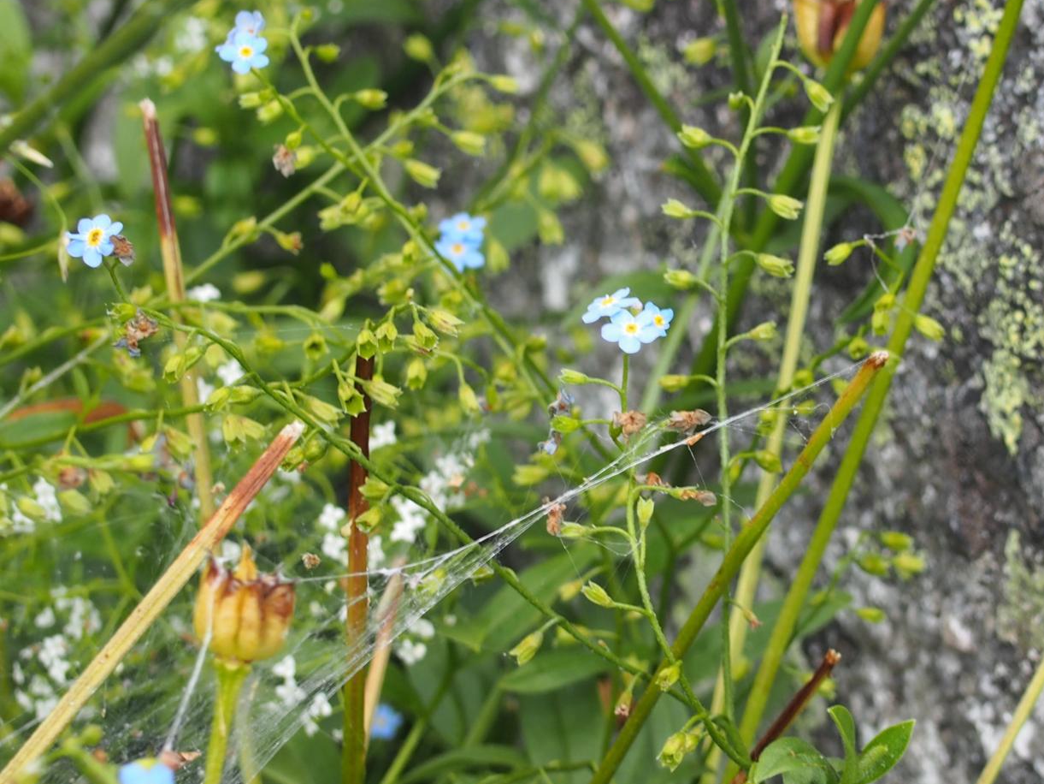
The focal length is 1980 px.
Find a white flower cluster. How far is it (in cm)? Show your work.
Position in the image: (53, 650)
Edges: (24, 708), (56, 504)
Apparent size = sqrt((56 - 24)^2 + (708 - 504)^2) = 206 px
Real size ≈ 2.7 cm
Depth = focal length * real size / apparent size = 1980 * 2.7 / 206 = 26.0 cm
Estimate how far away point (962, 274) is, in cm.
25.5
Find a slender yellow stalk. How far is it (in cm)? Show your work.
Position in the image: (176, 298)
Edges: (147, 100), (209, 513)
Apparent size = sqrt((209 - 147)^2 + (513 - 100)^2) = 418 px
Real size ≈ 5.1 cm
Depth = focal length * real size / apparent size = 1980 * 5.1 / 418 = 24.2 cm
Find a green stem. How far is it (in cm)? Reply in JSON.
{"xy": [895, 336], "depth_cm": 23.4}
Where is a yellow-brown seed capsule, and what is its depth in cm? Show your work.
Position in the image: (243, 610)
Edges: (215, 561), (266, 657)
Apparent size = sqrt((266 - 215)^2 + (657 - 561)^2) = 109 px
Real size ≈ 1.1 cm
Depth = focal length * real size / apparent size = 1980 * 1.1 / 109 = 20.0 cm
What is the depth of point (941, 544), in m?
0.261
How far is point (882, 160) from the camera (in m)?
0.270
